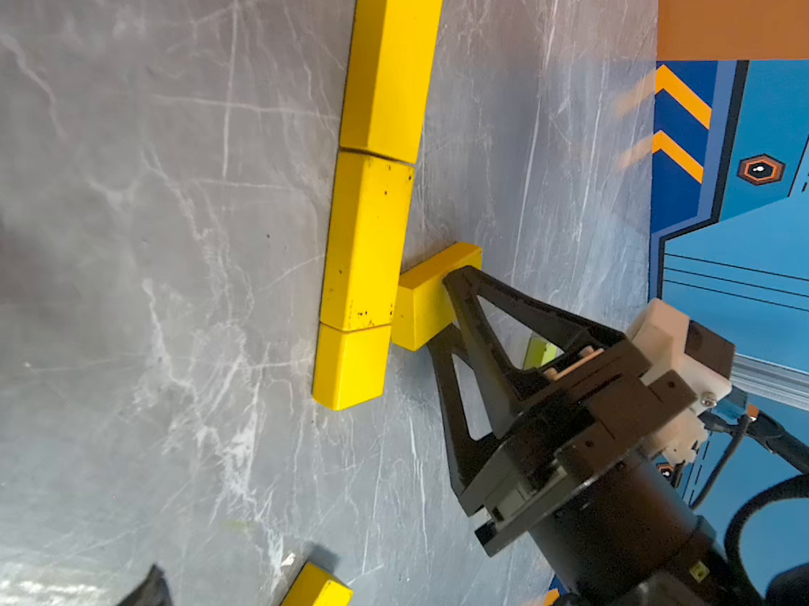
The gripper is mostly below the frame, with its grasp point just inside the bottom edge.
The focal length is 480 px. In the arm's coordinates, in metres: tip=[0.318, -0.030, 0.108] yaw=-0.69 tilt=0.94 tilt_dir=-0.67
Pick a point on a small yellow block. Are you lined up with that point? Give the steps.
Small yellow block: pixel (424, 314)
Going straight down, the gripper lands at: (161, 422)
Error right in the image ≈ 0.115 m
Error up in the image ≈ -0.005 m (measured parallel to the ground, though from here the point appears above the landing spot)
Image right, in the arm's axes = (cos(yaw), sin(yaw)) = (cos(-0.69), sin(-0.69)) = (0.771, -0.637)
Image up, in the arm's axes = (-sin(yaw), cos(yaw)) = (0.637, 0.771)
Move = error right * image right + error up * image up = 0.115 * (0.771, -0.637) + (-0.005) * (0.637, 0.771) = (0.085, -0.077) m
New position = tip + move = (0.318, -0.030) + (0.085, -0.077) = (0.403, -0.107) m
Length of the move = sqrt(0.085^2 + (-0.077)^2) = 0.115 m
Lined up (within 0.02 m)? 0.115 >= 0.02, so no
